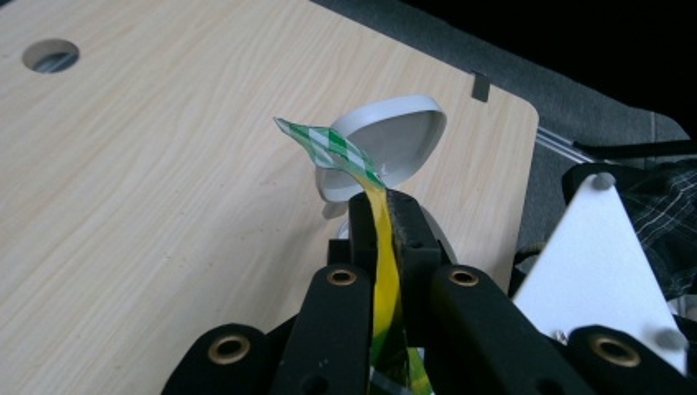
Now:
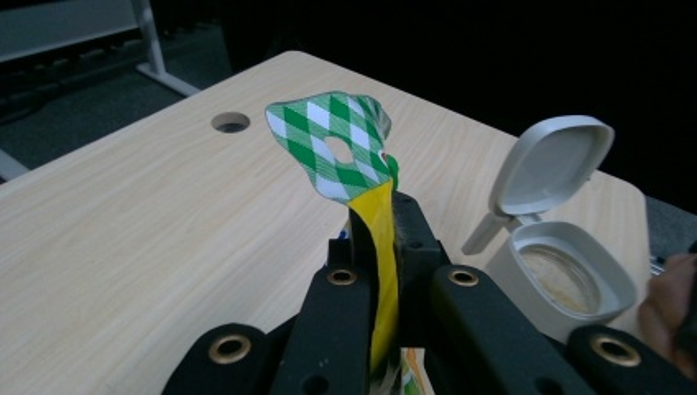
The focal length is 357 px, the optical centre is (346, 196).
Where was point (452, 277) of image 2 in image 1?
on the gripper
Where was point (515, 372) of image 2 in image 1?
on the gripper
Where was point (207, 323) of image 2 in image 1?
[31, 334]
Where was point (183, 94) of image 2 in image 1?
out of view
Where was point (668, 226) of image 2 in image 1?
[589, 107]
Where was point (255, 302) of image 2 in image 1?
[91, 299]
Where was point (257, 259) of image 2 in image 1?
[92, 247]
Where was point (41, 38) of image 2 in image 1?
out of view
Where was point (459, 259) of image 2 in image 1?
[329, 216]
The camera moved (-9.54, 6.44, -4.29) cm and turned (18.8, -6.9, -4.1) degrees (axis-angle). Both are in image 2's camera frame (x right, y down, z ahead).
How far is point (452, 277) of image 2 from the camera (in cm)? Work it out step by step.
In image 1: it moves with the camera, so can't triangulate
Estimated depth ~ 7.3 cm
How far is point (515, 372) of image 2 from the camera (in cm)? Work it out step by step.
In image 1: it moves with the camera, so can't triangulate
Estimated depth ~ 4.9 cm
